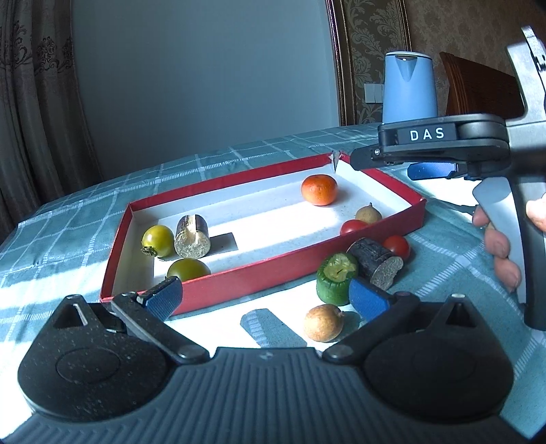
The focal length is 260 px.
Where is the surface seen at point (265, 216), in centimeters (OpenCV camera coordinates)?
(-0.1, -0.1, 30.3)

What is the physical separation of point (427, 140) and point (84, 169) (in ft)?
4.50

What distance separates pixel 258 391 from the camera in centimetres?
4.6

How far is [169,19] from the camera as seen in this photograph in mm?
833

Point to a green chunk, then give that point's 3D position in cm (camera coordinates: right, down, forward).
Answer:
[336,278], at (4.9, 4.3, 17.0)

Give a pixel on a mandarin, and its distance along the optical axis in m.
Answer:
[319, 189], 0.296 m

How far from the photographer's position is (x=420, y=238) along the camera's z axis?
227mm

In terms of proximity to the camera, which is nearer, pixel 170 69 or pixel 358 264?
pixel 358 264

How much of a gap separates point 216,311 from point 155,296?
9.2 cm

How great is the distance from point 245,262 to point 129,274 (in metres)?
0.12

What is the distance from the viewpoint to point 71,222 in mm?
365

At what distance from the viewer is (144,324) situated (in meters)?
0.07

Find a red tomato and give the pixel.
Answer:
(396,246)

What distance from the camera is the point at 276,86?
1.03 m

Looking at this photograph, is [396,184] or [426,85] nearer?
[396,184]

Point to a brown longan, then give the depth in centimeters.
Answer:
(324, 322), 14.1 centimeters

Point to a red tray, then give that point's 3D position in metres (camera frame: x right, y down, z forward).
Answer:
[273, 271], at (0.005, 0.042, 0.190)

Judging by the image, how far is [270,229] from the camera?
278mm

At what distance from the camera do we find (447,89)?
973 mm

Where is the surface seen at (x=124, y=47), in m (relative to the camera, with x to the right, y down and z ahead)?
(-0.666, -0.796, 0.861)

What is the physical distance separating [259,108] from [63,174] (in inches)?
37.98

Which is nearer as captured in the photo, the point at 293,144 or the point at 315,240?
the point at 315,240
